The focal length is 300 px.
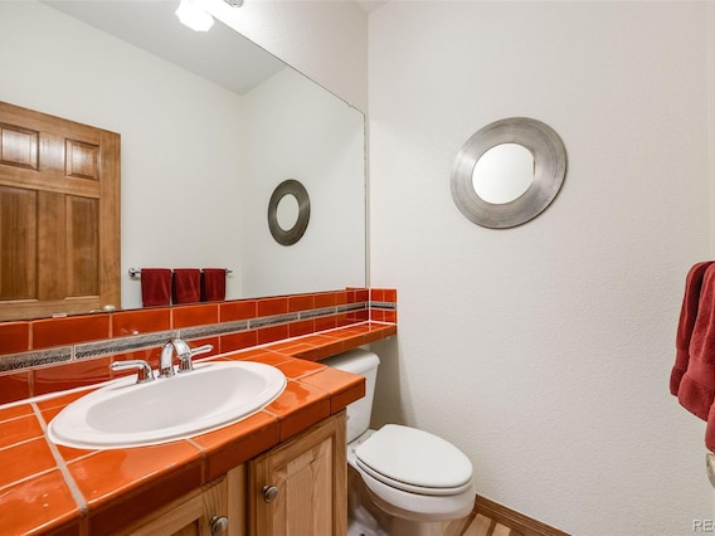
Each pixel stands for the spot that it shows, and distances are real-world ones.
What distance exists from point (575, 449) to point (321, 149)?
1.72 metres

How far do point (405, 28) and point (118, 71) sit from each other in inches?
51.4

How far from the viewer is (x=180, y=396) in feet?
2.69

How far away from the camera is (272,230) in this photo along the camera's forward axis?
1.31 meters

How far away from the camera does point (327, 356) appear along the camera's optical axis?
47.4 inches

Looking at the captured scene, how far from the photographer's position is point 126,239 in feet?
2.98

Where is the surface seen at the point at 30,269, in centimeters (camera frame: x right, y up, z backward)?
(-78, 0, -75)

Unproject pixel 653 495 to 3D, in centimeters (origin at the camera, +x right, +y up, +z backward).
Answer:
(102, -78, -96)

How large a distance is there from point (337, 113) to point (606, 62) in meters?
1.13

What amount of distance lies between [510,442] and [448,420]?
0.88 feet

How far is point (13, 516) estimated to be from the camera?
375 millimetres

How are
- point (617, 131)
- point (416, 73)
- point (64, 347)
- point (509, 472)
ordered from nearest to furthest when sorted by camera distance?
1. point (64, 347)
2. point (617, 131)
3. point (509, 472)
4. point (416, 73)

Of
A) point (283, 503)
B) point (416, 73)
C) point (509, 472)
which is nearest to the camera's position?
point (283, 503)

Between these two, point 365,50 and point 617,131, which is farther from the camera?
point 365,50

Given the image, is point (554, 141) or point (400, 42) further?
point (400, 42)

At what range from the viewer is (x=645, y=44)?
3.14ft

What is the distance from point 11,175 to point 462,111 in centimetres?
149

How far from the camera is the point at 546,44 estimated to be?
1128mm

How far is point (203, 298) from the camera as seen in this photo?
105cm

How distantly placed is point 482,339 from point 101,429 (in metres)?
1.26

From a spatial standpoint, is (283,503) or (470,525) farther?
(470,525)

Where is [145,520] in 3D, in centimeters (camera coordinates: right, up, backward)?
(-31, -37, -45)

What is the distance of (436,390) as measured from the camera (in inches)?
56.2
